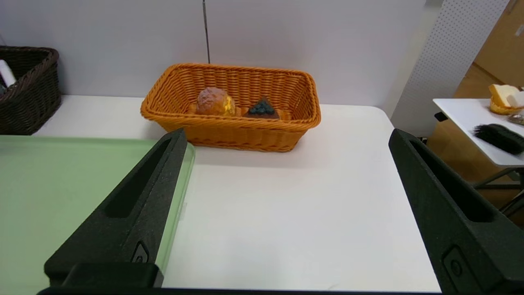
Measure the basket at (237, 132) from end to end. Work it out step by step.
True span ≈ 29.0 cm
Opposite edges: (144, 100), (320, 113)
Span in pixels = √((320 − 144)² + (113 − 100)²) = 176 px
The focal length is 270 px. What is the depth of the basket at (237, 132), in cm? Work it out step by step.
Distance = focal length × true span ÷ span in pixels = 270 × 29.0 ÷ 176 = 44.5 cm
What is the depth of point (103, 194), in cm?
39.4
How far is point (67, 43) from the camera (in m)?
0.526
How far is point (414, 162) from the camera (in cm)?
10.5
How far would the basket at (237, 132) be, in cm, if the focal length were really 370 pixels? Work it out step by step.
Distance = focal length × true span ÷ span in pixels = 370 × 29.0 ÷ 176 = 61.0 cm
